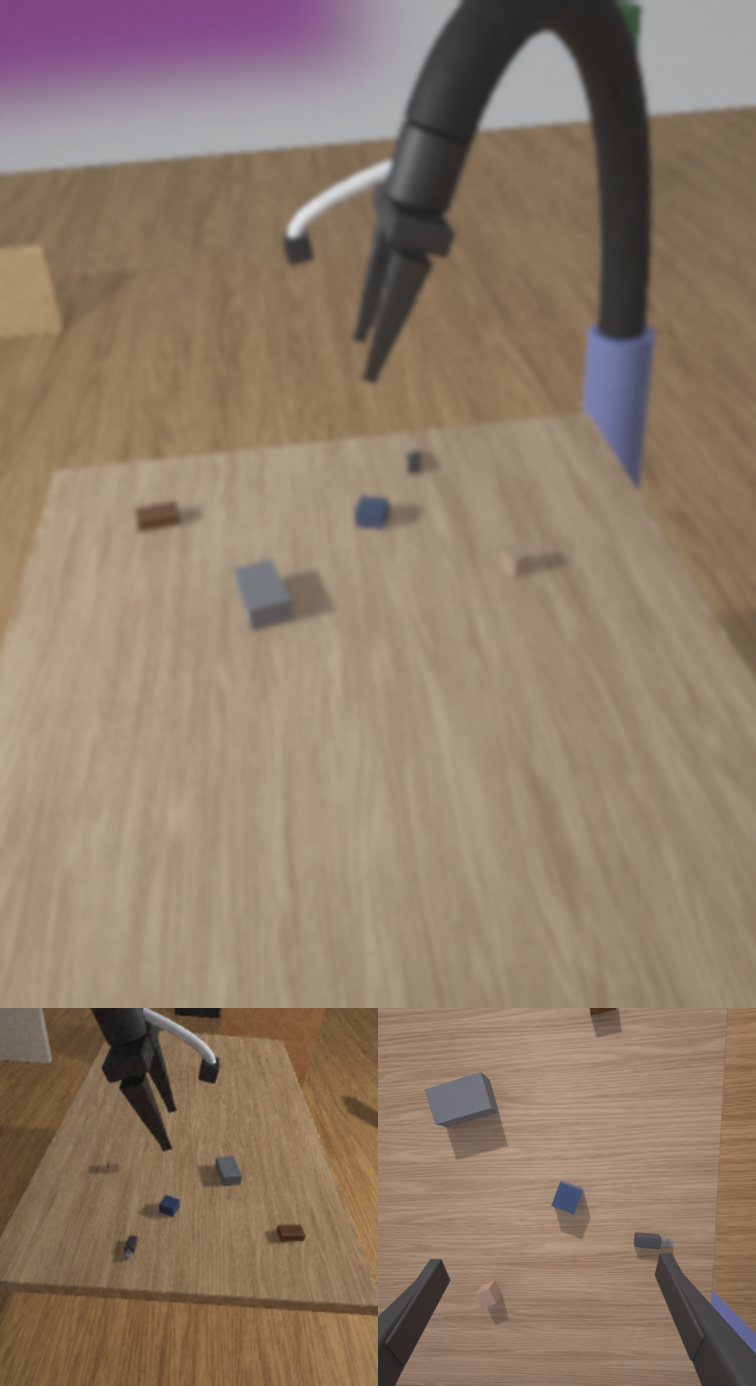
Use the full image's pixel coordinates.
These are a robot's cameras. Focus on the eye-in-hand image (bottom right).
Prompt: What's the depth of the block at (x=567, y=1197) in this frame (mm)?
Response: 264 millimeters

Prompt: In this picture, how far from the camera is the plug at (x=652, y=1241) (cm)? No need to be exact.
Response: 27 centimeters

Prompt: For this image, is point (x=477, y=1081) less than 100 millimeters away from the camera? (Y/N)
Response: N

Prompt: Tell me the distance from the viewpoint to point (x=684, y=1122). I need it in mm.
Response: 262 millimeters

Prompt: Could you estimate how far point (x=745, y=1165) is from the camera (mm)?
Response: 916 millimeters

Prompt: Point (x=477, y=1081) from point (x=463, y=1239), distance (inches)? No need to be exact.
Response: 8 inches

